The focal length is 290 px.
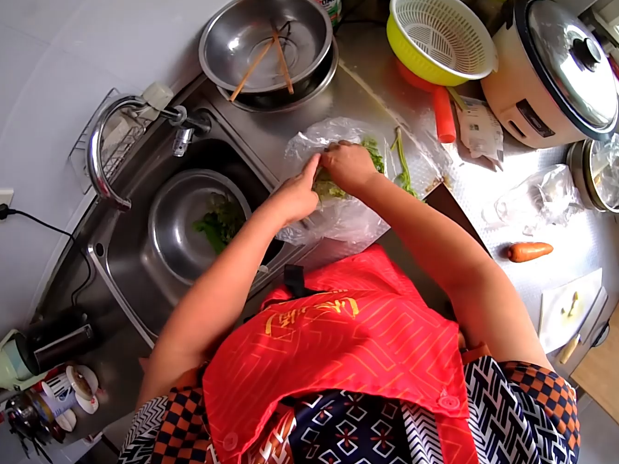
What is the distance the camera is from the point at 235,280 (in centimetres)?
33.9

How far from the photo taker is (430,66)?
14.40 inches

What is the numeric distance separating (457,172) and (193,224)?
707 mm

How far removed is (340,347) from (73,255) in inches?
34.16

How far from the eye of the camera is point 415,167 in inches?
21.14

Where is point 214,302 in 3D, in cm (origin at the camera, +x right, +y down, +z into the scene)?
(-11.1, 8.4, 31.4)

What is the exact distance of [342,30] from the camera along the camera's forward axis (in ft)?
1.776

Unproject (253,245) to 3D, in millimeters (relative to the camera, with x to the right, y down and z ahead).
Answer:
(-71, 17, 360)

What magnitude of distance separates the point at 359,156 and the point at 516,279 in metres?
0.494

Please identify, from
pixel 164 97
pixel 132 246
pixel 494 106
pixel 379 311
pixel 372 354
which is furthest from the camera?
pixel 132 246

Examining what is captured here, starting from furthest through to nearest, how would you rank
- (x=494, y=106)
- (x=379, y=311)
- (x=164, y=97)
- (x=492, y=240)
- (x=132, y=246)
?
(x=132, y=246)
(x=492, y=240)
(x=494, y=106)
(x=164, y=97)
(x=379, y=311)

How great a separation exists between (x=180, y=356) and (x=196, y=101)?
0.543m

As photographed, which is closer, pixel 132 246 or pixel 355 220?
pixel 355 220

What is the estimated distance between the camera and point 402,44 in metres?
0.375

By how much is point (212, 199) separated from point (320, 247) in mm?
383

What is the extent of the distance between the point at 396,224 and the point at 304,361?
0.862 feet

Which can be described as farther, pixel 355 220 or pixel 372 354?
pixel 355 220

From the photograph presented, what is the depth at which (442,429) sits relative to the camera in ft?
0.481

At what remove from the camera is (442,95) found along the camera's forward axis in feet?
1.444

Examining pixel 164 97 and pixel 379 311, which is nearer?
pixel 379 311

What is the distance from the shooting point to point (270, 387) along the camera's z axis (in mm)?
203

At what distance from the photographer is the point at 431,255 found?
0.351m

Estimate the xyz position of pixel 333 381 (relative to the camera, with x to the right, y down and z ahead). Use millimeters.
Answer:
(15, 88, 151)
